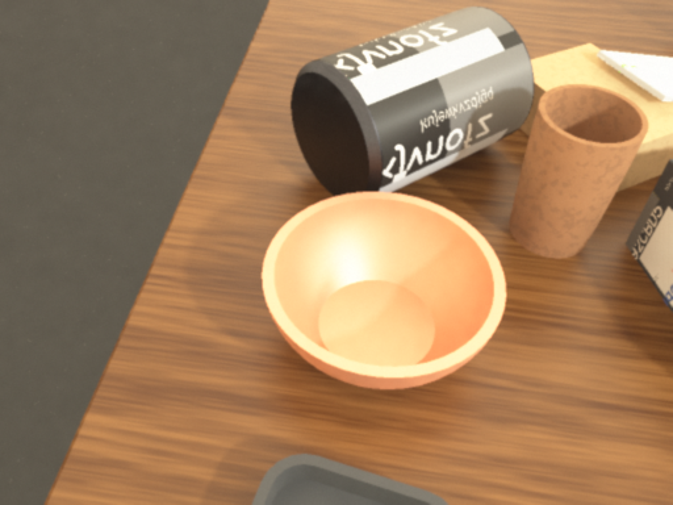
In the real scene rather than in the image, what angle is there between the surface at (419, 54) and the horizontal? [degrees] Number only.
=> 14
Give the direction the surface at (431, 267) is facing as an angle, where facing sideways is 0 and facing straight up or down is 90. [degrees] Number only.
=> 35
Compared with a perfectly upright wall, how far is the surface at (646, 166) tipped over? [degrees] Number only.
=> 0
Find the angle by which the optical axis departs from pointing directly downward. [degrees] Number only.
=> 43
